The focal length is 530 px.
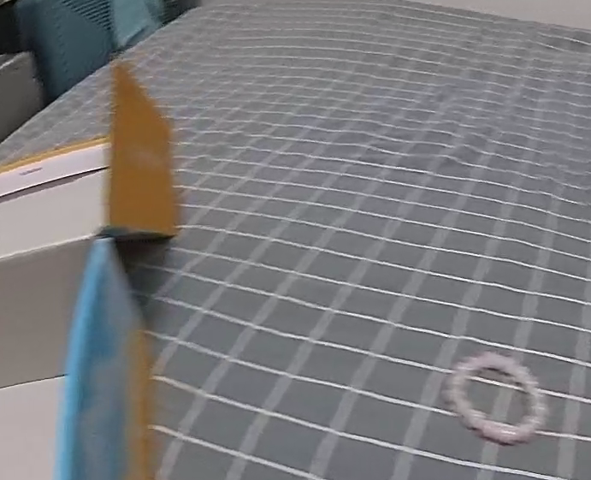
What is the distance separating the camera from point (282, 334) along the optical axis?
1.322 ft

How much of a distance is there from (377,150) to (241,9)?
0.737 meters

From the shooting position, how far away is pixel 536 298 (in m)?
0.409

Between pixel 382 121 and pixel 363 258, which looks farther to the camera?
pixel 382 121

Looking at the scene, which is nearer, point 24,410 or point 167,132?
point 24,410

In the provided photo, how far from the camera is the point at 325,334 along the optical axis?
0.398 m

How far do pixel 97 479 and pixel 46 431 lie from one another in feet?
0.515

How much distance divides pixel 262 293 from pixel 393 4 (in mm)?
884

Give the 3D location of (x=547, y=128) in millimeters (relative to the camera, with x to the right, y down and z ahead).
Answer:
(349, -174, 690)

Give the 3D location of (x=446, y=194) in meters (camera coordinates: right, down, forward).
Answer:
(0.162, -0.052, 0.560)

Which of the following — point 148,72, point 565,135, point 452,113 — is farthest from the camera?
point 148,72

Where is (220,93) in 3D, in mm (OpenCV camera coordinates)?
(-138, -250, 880)

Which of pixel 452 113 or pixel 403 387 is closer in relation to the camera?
pixel 403 387

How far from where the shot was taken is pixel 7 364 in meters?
0.375

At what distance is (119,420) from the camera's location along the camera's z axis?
0.282 m

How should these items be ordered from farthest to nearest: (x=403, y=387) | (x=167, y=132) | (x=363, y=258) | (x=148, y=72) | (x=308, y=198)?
1. (x=148, y=72)
2. (x=308, y=198)
3. (x=167, y=132)
4. (x=363, y=258)
5. (x=403, y=387)

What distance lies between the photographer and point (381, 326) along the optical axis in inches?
15.74

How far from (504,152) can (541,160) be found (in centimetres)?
5.0

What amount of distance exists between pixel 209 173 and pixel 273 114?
0.182 metres

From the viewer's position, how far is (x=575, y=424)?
297mm

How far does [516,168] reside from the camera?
601 mm

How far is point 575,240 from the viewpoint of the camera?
478mm

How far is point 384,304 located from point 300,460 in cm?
15.9
